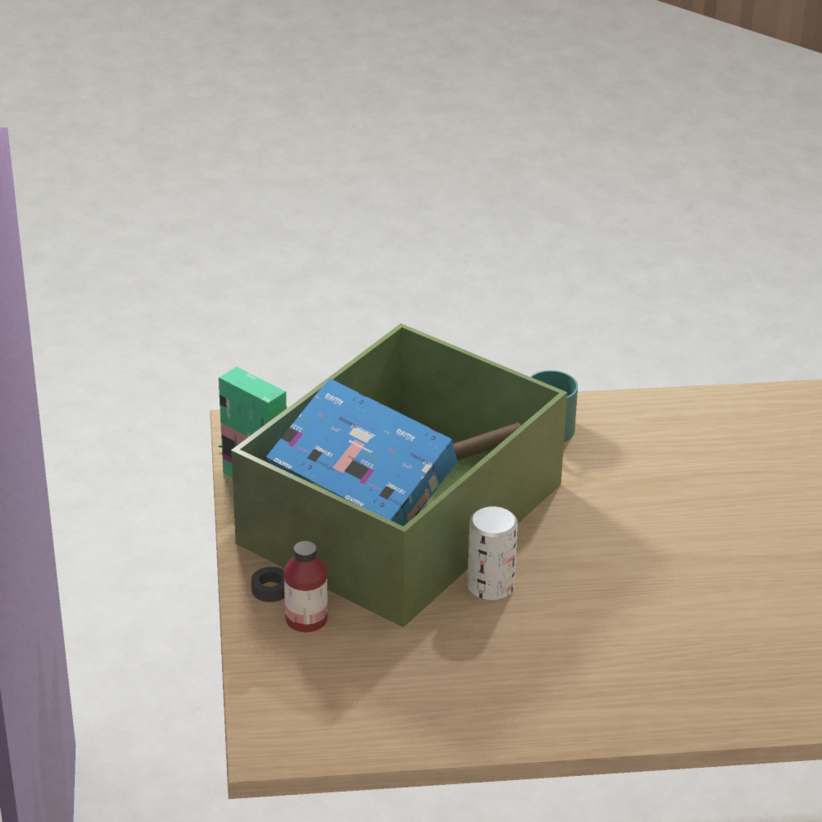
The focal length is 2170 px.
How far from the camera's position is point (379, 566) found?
2959 mm

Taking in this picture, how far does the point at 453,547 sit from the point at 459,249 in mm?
2199

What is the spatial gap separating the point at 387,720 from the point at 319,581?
219 mm

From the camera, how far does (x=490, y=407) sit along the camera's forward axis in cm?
325.4

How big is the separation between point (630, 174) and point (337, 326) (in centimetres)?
99.9

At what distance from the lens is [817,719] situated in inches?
112.37

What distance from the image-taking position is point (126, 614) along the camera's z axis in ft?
13.404

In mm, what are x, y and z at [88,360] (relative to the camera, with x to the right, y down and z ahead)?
(-708, -111, 4760)

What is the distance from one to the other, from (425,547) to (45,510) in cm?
74.5

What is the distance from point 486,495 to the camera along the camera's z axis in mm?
3056

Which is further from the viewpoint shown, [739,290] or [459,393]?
[739,290]

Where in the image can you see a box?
(365, 453)

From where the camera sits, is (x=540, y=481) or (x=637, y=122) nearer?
(x=540, y=481)

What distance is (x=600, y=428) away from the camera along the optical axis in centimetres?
336.9

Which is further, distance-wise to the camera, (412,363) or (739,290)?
(739,290)

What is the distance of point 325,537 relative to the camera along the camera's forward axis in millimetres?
3000

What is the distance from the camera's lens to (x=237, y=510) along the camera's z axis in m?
3.092

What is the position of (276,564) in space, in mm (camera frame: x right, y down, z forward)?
(-192, 219, 3096)
